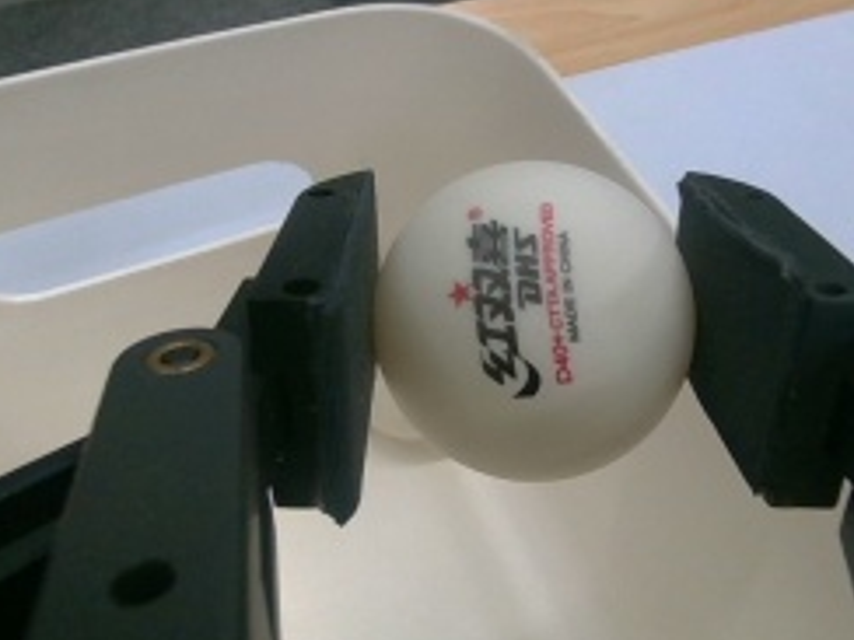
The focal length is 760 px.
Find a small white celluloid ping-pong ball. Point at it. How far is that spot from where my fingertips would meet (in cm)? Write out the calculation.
Where the fingertips would meet: at (512, 267), depth: about 10.8 cm
Small white celluloid ping-pong ball: at (533, 316), depth: about 9.8 cm
Forward = object depth - fingertip depth = 9.8 - 10.8 = -1.0 cm
Right of the fingertips: about 0.2 cm
Down from the fingertips: about 0.7 cm
Straight-line distance = sqrt(forward^2 + right^2 + down^2) = sqrt((-1.0)^2 + 0.2^2 + 0.7^2) = 1.2 cm
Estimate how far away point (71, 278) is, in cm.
30.1
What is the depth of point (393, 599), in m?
0.238
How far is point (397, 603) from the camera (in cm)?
23.7
